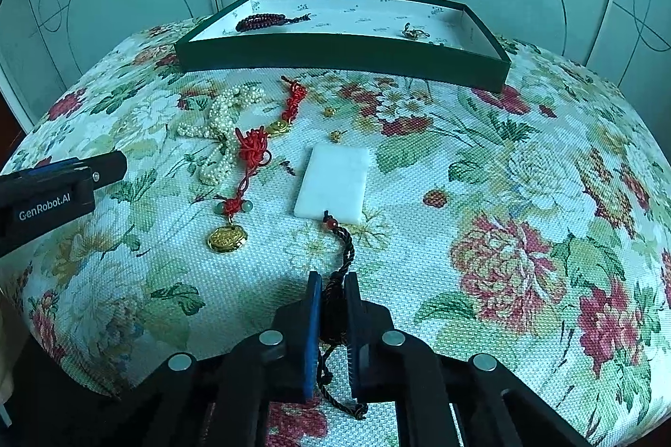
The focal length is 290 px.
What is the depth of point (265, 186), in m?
0.168
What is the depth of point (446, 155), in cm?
18.0
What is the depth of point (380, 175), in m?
0.171
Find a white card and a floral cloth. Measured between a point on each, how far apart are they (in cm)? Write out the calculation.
White card: pixel (337, 169), depth ≈ 17.1 cm
Floral cloth: pixel (527, 229), depth ≈ 14.6 cm
Offset across the image ≈ 11.8 cm
Depth offset = 17.1 - 14.6 = 2.5 cm
Distance = √(offset across the image² + depth offset²) = √(11.8² + 2.5²) = 12.1 cm
